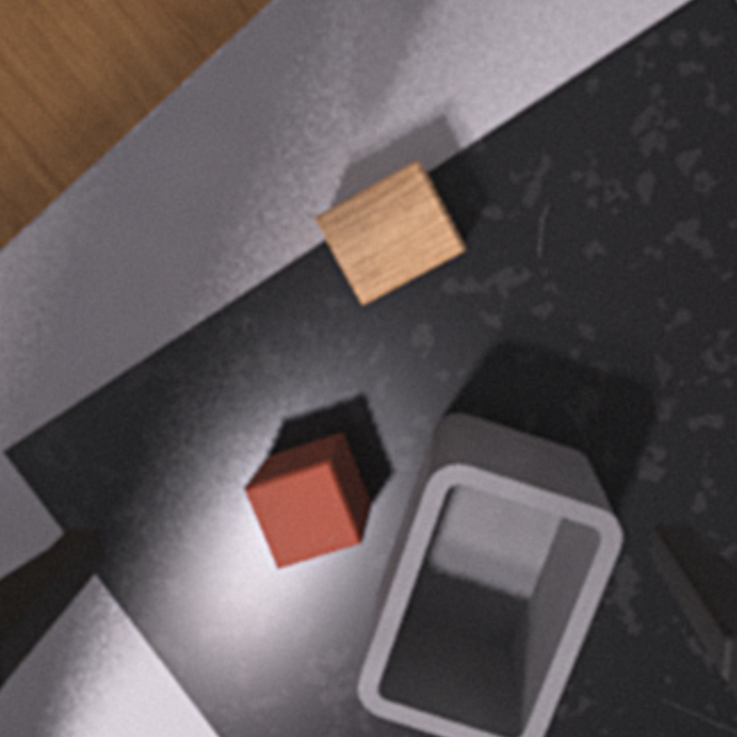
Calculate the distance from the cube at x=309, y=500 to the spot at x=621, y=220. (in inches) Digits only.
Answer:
6.1
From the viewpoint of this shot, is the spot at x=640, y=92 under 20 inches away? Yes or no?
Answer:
yes
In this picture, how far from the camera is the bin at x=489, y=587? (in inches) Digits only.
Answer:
12.2
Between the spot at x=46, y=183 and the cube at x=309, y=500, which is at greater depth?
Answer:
spot at x=46, y=183
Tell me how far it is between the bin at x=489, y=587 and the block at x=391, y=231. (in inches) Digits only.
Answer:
6.0
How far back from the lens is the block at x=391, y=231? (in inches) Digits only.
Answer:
10.1
